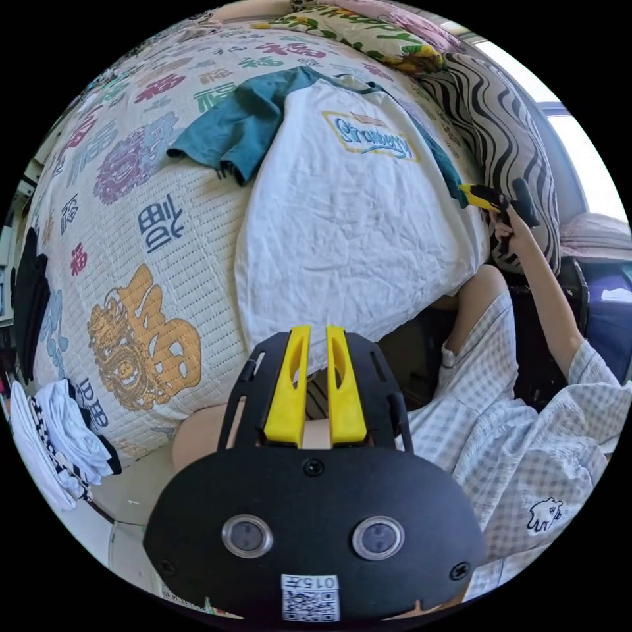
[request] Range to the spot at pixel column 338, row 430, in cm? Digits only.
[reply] 6
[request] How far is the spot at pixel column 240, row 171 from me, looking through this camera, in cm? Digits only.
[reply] 18
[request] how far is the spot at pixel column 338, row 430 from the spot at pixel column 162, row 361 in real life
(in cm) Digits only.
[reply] 26
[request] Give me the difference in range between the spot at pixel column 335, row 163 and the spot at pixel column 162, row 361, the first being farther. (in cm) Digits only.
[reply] 4
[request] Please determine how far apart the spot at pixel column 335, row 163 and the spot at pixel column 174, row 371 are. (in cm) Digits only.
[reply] 40
